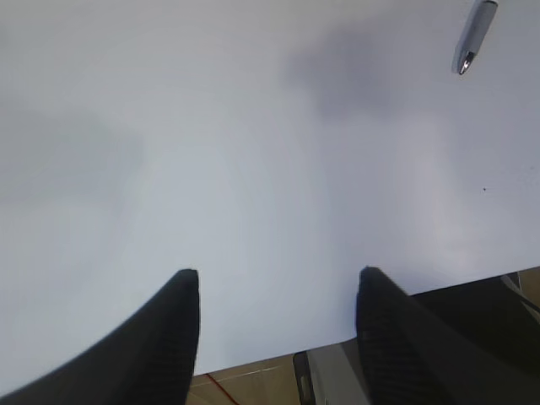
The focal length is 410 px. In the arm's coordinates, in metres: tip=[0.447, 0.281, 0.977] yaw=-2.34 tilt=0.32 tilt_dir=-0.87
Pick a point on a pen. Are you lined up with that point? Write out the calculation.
Pen: pixel (484, 14)
Going straight down, the gripper lands at: (265, 216)
Gap right in the picture ≈ 0.161 m
Gap up in the picture ≈ 0.152 m
Picture right, in the arm's axes = (cos(yaw), sin(yaw)) = (cos(-2.34), sin(-2.34)) = (-0.696, -0.718)
Picture up, in the arm's axes = (-sin(yaw), cos(yaw)) = (0.718, -0.696)
Move = gap right × picture right + gap up × picture up = 0.161 × (-0.696, -0.718) + 0.152 × (0.718, -0.696) = (-0.003, -0.221) m
Goal = tip + move = (0.447, 0.281) + (-0.003, -0.221) = (0.444, 0.060) m
Length of the move = √((-0.003)² + (-0.221)²) = 0.221 m
Lined up (within 0.02 m)? 0.221 ≥ 0.02, so no
